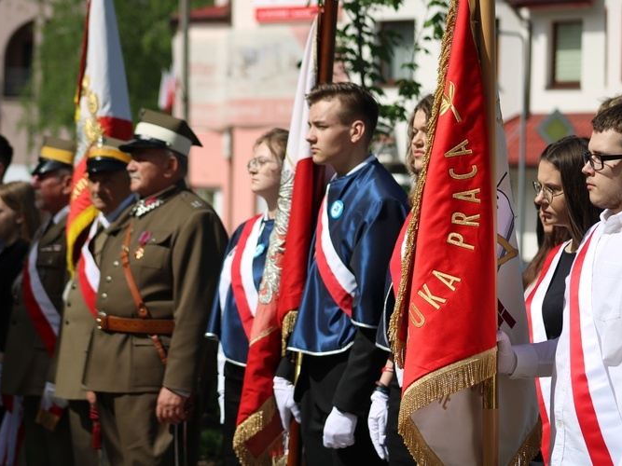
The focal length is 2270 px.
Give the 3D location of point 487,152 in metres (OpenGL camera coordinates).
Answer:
(0.64, 0.29, -8.21)

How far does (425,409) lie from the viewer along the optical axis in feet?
26.7

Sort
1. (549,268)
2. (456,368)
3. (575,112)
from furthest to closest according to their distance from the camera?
(575,112) → (549,268) → (456,368)

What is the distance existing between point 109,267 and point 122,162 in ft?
4.57

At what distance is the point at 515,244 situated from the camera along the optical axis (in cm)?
862

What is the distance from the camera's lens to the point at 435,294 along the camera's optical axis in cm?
806

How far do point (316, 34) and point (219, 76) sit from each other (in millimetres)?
53769

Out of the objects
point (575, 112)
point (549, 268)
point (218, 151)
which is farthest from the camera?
point (218, 151)

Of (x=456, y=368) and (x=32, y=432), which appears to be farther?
(x=32, y=432)

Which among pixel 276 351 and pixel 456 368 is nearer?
pixel 456 368

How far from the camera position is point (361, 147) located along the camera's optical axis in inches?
412

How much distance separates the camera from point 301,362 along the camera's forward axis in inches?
406

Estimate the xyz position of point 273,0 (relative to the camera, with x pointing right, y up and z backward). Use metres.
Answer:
(-0.42, 2.64, -25.76)

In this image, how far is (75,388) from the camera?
516 inches

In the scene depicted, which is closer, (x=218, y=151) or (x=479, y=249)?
(x=479, y=249)

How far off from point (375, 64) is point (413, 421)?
21.8 ft

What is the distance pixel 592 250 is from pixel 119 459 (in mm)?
5373

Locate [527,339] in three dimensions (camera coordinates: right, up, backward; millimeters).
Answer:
(812, -401, -8511)

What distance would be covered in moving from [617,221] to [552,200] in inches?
86.1

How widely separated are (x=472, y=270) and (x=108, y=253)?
506cm

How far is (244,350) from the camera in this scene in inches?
466

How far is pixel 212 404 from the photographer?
731 inches

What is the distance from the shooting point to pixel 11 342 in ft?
47.4
